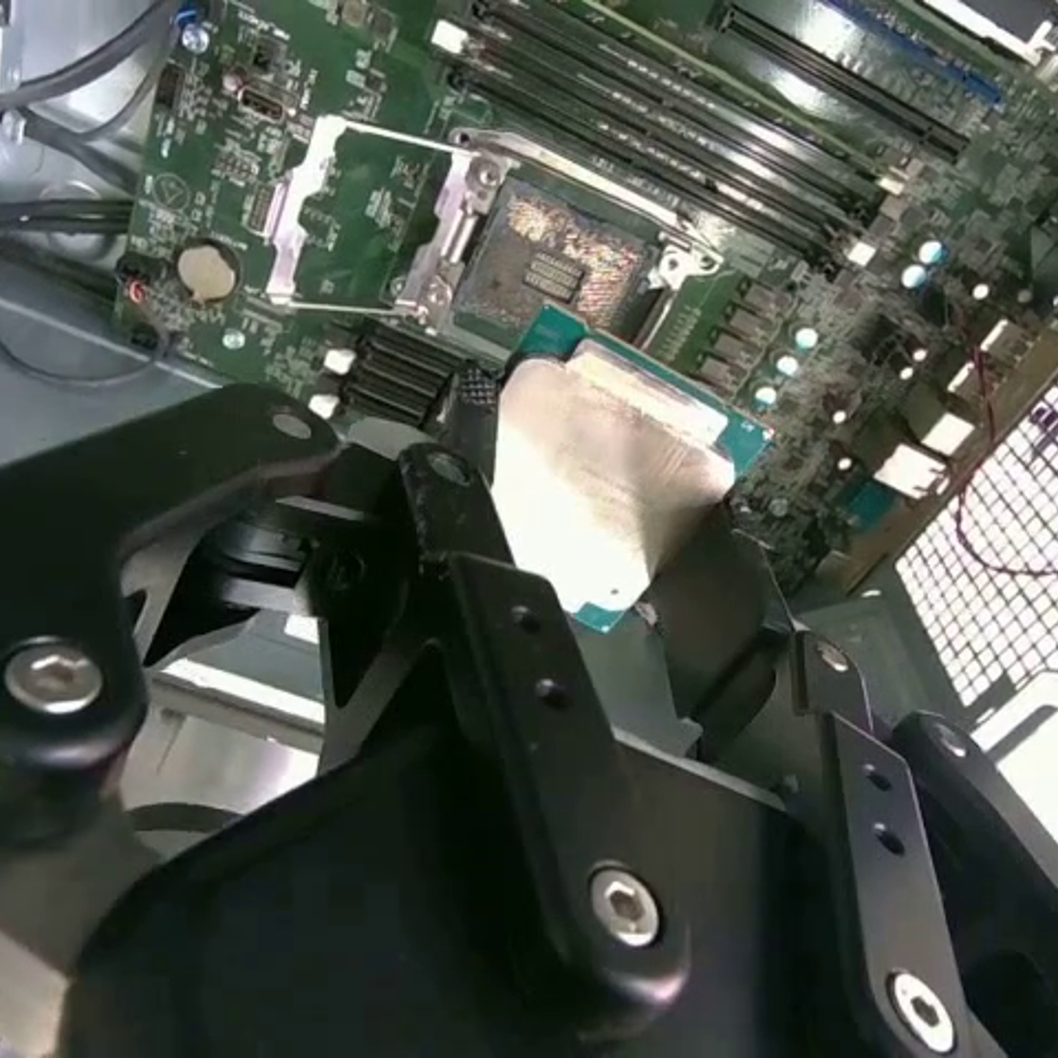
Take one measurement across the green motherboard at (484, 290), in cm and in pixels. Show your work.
Real size ≈ 32.4 cm
Edges: (133, 290), (1034, 290)
Size in the image = 1034 − 133 = 901 px
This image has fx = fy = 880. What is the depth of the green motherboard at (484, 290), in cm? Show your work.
Distance = focal length × real size ÷ size in the image = 880 × 32.4 ÷ 901 = 31.6 cm
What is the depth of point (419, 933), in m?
0.061
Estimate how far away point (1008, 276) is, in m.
0.308
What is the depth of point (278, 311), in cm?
32.3
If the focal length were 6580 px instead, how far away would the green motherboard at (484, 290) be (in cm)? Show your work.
Distance = focal length × real size ÷ size in the image = 6580 × 32.4 ÷ 901 = 236.6 cm
